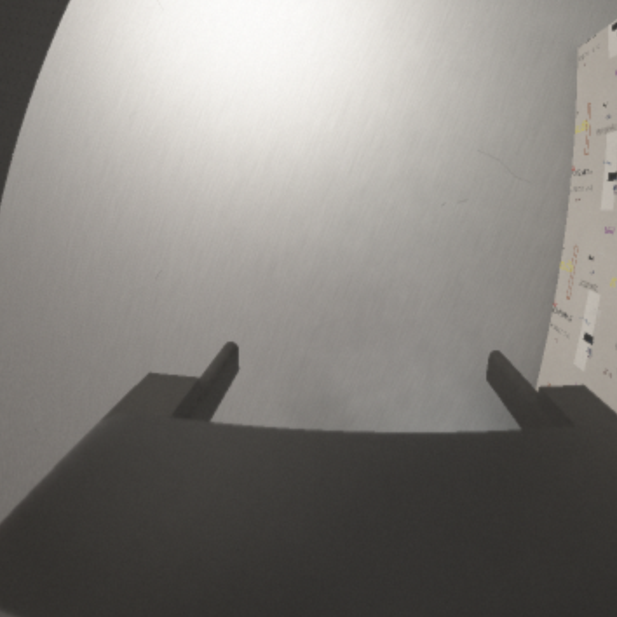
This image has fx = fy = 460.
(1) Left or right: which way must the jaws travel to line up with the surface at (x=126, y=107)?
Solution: left
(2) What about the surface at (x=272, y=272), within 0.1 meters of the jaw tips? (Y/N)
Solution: Y
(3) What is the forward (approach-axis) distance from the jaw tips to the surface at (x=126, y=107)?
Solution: 7.6 centimeters
